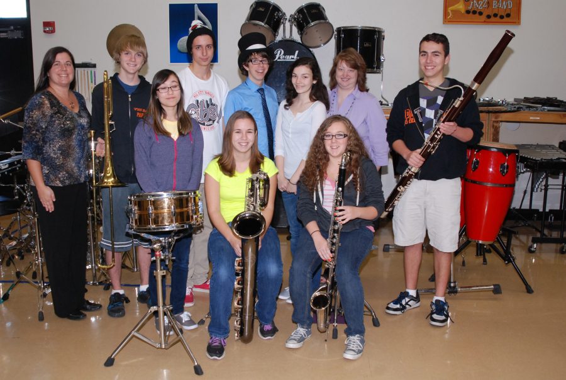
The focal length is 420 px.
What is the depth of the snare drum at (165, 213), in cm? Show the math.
Endpoints: (128, 213), (202, 209)
Real size ~ 39.1 cm
Apparent size = sqrt((202 - 128)**2 + (213 - 209)**2) = 74 px
Distance from the camera = focal length * real size / apparent size = 420 * 39.1 / 74 = 221.9 cm
